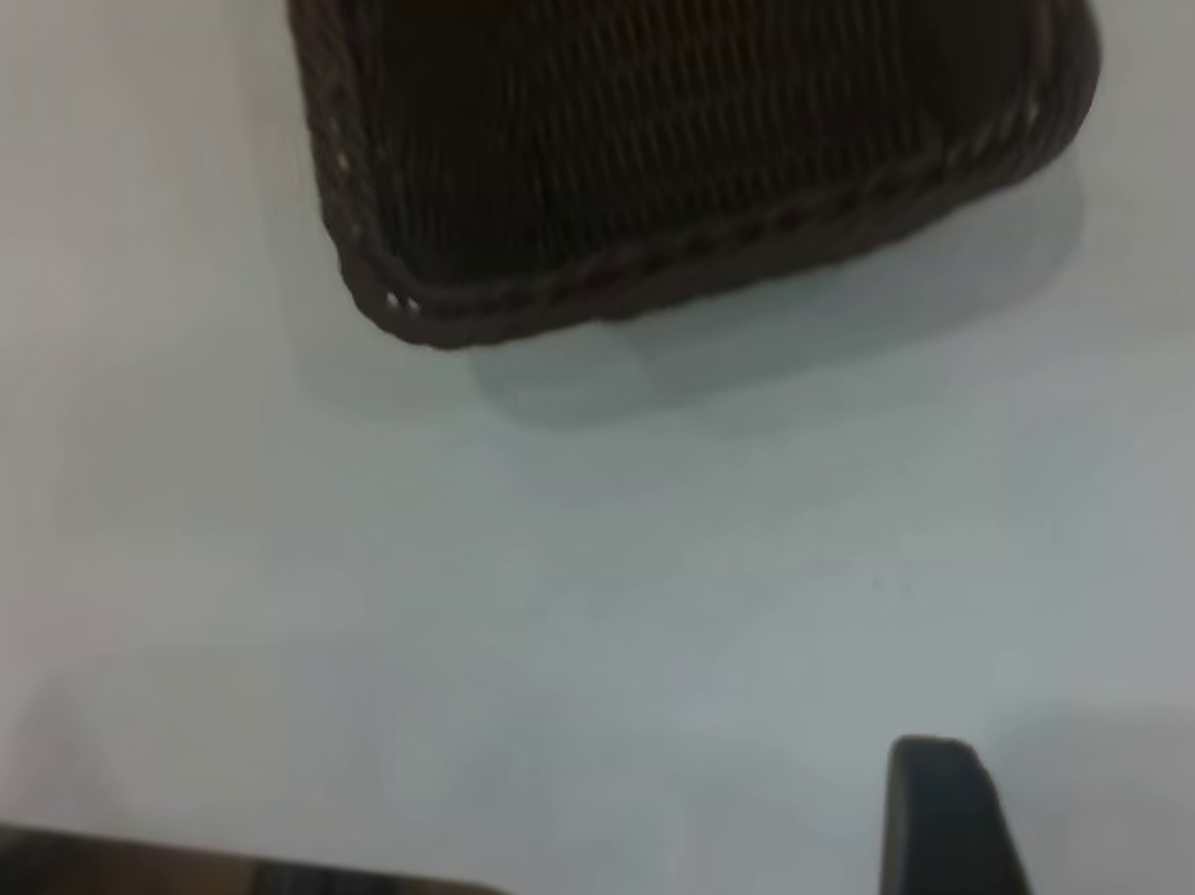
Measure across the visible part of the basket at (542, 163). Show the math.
True size ≈ 17.8 cm
Opposite edges: (317, 171), (1033, 171)
Apparent size = 1033 - 317 = 716 px
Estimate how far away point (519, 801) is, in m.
0.396
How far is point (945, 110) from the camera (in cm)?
38.4
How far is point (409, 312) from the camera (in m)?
0.328
